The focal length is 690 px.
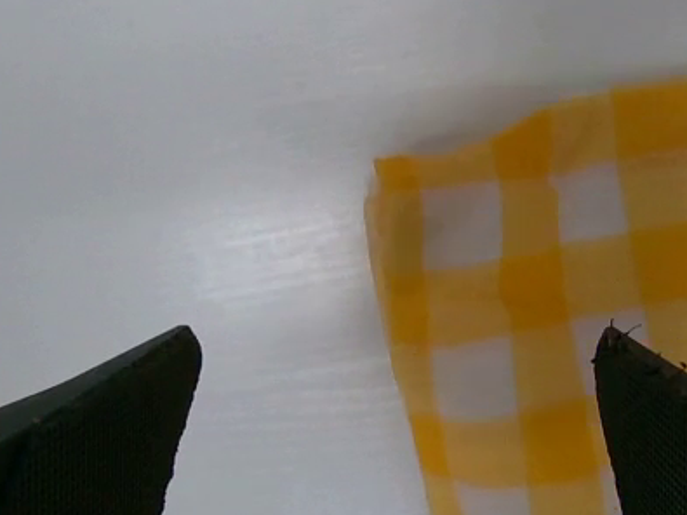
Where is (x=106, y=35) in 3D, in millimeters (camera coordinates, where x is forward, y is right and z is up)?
(256, -84, 80)

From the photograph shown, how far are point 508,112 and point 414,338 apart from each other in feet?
0.278

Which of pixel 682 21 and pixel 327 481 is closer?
pixel 682 21

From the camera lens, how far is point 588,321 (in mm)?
227

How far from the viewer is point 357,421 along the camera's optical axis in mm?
260

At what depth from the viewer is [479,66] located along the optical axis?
0.745 ft

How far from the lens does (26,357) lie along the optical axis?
287 millimetres

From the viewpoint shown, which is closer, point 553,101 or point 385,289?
point 553,101

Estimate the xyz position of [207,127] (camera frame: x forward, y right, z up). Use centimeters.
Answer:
(25.3, -4.8, 4.7)

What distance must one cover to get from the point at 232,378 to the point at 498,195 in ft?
0.403

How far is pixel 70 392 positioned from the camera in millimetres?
110

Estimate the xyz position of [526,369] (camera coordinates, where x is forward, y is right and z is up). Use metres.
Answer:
(0.233, 0.064, -0.039)

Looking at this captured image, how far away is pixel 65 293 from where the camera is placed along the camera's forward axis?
0.912 ft

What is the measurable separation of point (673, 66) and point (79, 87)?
21.0cm

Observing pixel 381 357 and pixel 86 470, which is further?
pixel 381 357

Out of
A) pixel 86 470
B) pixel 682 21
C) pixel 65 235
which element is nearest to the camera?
pixel 86 470

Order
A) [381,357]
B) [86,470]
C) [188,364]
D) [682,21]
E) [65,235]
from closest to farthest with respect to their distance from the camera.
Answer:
[86,470] → [188,364] → [682,21] → [381,357] → [65,235]

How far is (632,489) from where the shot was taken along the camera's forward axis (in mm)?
114

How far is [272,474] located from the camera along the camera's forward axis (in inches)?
10.71

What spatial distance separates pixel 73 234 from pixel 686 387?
23.3 cm

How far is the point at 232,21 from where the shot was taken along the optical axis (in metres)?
0.245

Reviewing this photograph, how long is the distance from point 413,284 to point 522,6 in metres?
0.101

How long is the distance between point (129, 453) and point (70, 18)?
0.194 meters
